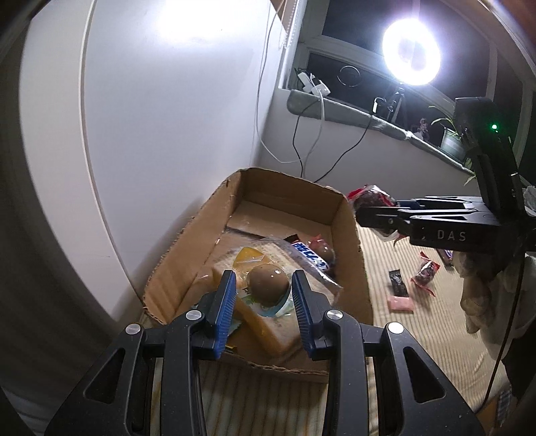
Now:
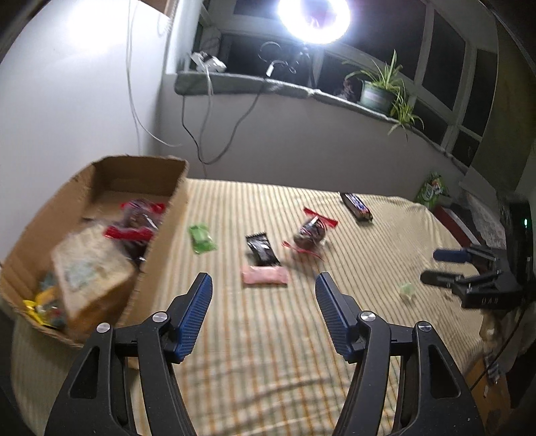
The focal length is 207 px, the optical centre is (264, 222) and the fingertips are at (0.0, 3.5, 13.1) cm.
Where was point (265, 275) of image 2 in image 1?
[402, 303]
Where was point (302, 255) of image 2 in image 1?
[419, 290]
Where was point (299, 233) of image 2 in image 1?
[420, 272]
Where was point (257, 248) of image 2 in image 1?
[396, 281]
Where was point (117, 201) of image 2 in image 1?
[259, 215]
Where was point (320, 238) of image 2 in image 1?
[432, 278]
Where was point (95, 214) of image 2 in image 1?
[243, 225]
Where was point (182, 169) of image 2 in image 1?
[340, 201]
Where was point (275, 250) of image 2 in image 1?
[405, 284]
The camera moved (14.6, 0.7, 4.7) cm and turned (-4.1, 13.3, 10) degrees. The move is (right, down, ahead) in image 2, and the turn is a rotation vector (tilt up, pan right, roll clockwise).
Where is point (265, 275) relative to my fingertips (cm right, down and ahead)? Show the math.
Match in image 1: (402, 303)
Lens distortion: too large to triangulate
Depth by eye ≈ 22.0 cm
Right of the camera = (x - centre x) * depth / focal length = (265 - 264) * 22.0 / 207 = 0.1 cm
Down from the camera = (y - centre y) * depth / focal length = (275 - 222) * 22.0 / 207 = 5.6 cm
From the fingertips = (right, down, depth) - fingertips = (0.1, 5.6, 22.0) - (0.0, 3.5, 13.1) = (0.1, 2.1, 8.9) cm
Would closing now pinch that exact spot? no
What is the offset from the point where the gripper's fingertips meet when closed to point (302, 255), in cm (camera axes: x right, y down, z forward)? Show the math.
Match in image 1: (419, 290)
Lens distortion: too large to triangulate
Depth by eye ≈ 25.6 cm
Right of the camera ≈ 4.8 cm
Down from the camera ≈ 4.2 cm
From the fingertips = (right, down, depth) - fingertips = (4.8, 4.2, 25.6) - (0.0, 3.5, 13.1) = (4.8, 0.7, 12.5) cm
Would closing now pinch that exact spot? no
